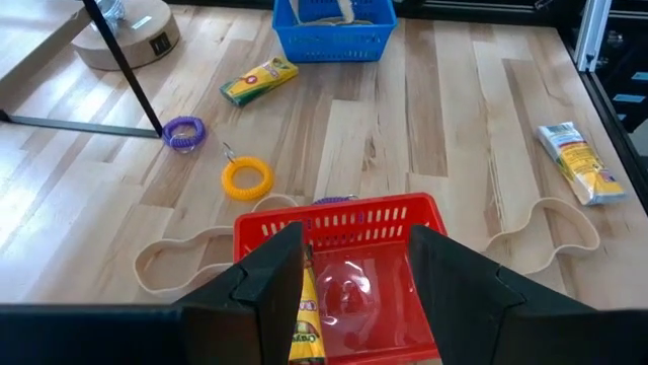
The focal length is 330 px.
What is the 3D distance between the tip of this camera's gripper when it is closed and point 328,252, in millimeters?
181

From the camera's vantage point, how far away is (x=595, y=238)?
0.280 meters

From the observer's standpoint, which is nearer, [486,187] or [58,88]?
[486,187]

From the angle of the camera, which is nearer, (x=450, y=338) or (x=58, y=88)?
(x=450, y=338)

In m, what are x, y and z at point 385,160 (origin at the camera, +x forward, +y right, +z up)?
(0.348, 0.063, 0.026)

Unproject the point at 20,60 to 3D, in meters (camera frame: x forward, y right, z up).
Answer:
(0.216, -0.203, 0.083)

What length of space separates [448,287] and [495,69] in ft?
1.465

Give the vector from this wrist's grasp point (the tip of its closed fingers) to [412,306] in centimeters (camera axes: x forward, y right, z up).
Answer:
(14.9, 5.8, -7.7)

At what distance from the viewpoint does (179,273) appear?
0.279 meters

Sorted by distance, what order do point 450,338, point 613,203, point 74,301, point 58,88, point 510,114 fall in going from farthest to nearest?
point 58,88 > point 510,114 > point 613,203 > point 74,301 > point 450,338

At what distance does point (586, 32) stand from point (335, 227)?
1.440 feet

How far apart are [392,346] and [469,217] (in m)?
0.140

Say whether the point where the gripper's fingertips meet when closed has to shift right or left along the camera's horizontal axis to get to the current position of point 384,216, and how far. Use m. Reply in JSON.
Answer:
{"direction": "right", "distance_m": 0.037}

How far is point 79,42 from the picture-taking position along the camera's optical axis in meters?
0.431

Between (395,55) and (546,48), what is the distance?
0.218 meters

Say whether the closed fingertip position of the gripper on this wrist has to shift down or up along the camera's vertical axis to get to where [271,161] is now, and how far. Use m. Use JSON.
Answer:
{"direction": "up", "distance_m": 0.044}

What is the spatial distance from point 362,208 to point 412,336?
4.06 inches

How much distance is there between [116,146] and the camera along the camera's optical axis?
0.364m

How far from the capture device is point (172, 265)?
283mm

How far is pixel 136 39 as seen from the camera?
42.7cm

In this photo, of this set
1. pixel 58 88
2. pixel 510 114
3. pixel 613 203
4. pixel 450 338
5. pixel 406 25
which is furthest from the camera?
pixel 406 25

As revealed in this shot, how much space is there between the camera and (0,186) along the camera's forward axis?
0.334 m

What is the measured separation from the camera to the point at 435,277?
3.38 inches

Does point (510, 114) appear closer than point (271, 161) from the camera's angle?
No

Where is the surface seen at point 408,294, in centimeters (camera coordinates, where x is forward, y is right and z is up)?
(26.4, 6.7, -8.8)

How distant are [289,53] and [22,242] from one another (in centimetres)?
34.9

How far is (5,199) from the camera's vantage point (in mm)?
324
